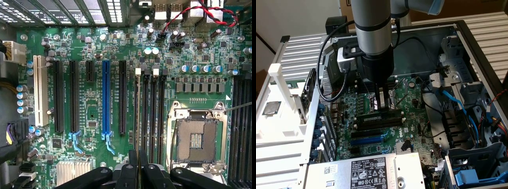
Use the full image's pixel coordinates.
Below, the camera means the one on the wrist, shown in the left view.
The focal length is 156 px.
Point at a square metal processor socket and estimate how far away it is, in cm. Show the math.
Location: (197, 141)
Edge pixels: (194, 163), (198, 119)
Size in the image = sqrt((198 - 194)**2 + (163 - 119)**2) = 44 px
True size ~ 5.9 cm
Depth = focal length * true size / size in the image = 156 * 5.9 / 44 = 20.9 cm
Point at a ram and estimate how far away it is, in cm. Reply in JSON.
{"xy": [137, 114], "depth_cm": 19.9}
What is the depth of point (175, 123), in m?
0.20
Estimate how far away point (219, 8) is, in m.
0.12
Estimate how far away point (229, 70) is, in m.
0.20
